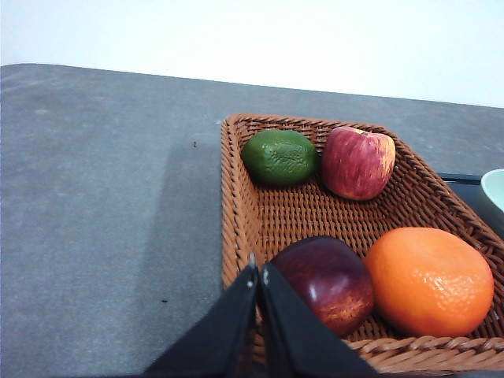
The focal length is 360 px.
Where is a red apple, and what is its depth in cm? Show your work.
Location: (357, 157)
Opposite edges: (322, 157), (391, 171)
Size in the image = sqrt((391 - 322)^2 + (171 - 157)^2) = 70 px
Real size: about 6.8 cm
Depth = focal length * real size / size in the image = 360 * 6.8 / 70 = 35.0 cm
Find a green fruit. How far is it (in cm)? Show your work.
Location: (279, 157)
Opposite edges: (280, 130), (280, 185)
Size in the image = 185 - 130 = 55 px
Real size: about 5.6 cm
Depth = focal length * real size / size in the image = 360 * 5.6 / 55 = 36.7 cm
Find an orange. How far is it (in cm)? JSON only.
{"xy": [433, 281], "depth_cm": 21.0}
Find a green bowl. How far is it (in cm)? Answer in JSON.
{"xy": [491, 198], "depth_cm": 31.2}
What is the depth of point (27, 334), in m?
0.222
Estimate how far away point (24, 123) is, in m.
0.459
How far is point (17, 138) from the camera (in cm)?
42.3
